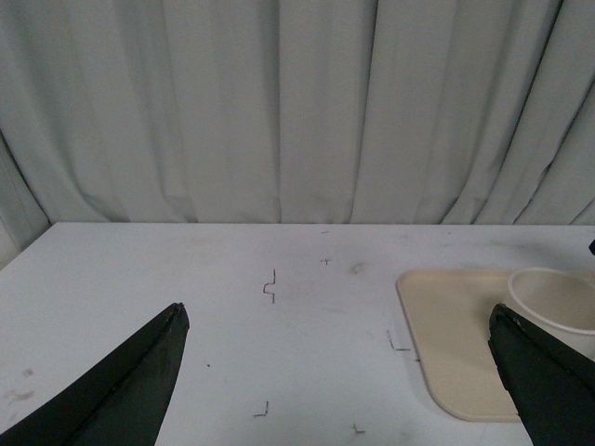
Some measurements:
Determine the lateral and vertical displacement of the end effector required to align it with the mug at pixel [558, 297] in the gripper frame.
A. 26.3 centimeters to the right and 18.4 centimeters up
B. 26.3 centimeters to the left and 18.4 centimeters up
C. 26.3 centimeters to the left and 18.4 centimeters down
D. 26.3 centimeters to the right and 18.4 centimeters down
D
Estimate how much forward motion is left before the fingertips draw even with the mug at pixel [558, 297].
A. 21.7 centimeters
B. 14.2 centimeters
A
